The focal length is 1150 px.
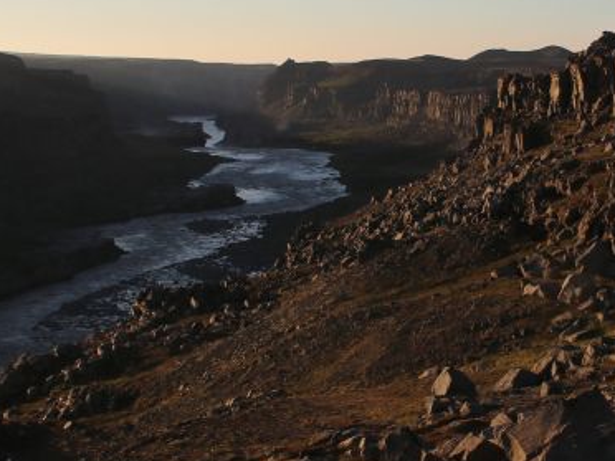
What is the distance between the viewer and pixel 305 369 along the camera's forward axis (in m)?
31.1

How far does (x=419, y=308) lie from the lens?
107ft

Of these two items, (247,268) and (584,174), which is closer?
(584,174)

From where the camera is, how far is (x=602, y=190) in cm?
3433

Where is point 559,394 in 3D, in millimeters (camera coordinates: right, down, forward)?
(4172, 2707, 18737)

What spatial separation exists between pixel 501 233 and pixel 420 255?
9.37ft

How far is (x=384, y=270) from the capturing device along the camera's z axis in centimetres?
3762

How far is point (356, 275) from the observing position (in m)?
38.0

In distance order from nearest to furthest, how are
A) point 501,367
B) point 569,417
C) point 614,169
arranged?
point 569,417
point 501,367
point 614,169

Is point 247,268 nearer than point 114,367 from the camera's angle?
No

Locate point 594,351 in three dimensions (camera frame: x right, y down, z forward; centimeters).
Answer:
(548, 231, 2154)

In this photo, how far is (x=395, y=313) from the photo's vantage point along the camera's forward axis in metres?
33.0

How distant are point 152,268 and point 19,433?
1428 inches

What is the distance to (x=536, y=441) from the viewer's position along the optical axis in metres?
11.7

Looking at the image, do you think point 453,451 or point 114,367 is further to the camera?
point 114,367

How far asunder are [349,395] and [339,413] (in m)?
2.33

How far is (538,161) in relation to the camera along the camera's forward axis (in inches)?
1572

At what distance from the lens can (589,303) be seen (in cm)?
2763

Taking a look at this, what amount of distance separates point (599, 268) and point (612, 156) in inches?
322

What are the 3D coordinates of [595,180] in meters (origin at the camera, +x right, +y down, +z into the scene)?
(9.07, -1.55, 35.28)

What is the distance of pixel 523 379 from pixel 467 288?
39.9 ft

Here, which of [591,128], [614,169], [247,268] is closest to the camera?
[614,169]

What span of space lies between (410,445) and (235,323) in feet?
84.7
